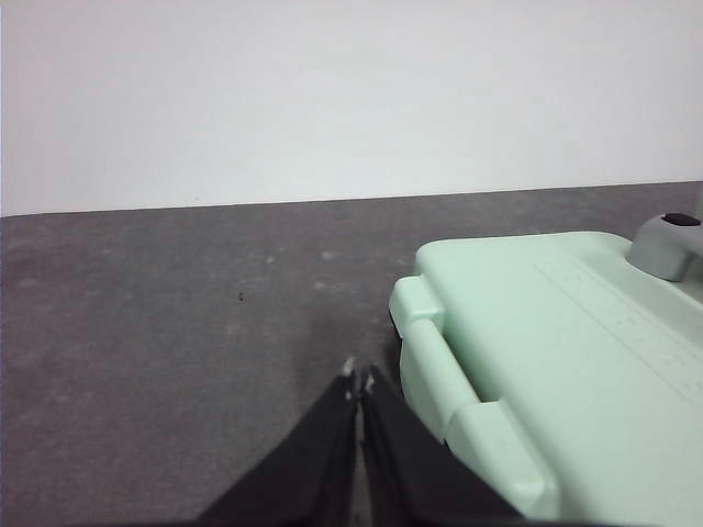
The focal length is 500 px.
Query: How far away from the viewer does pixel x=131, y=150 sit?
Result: 0.661 meters
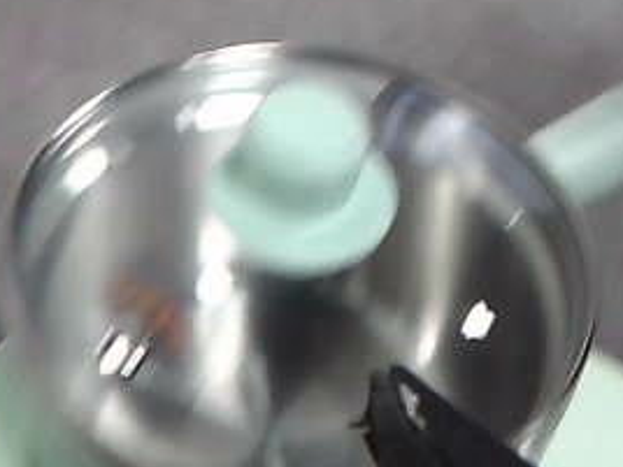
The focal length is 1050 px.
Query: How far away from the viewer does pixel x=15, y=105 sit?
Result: 0.530 meters
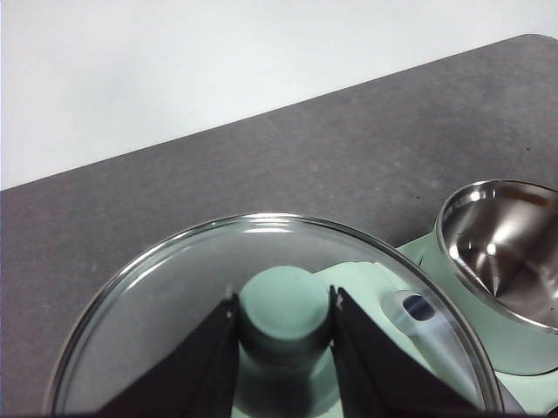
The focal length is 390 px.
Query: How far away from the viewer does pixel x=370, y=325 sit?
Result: 0.094 meters
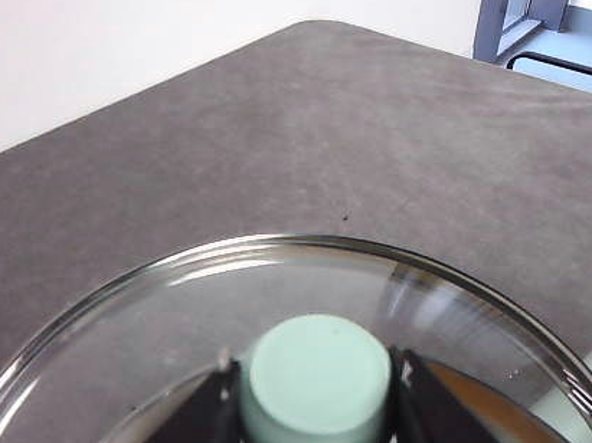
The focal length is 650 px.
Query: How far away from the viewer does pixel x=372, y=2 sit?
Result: 1.002 meters
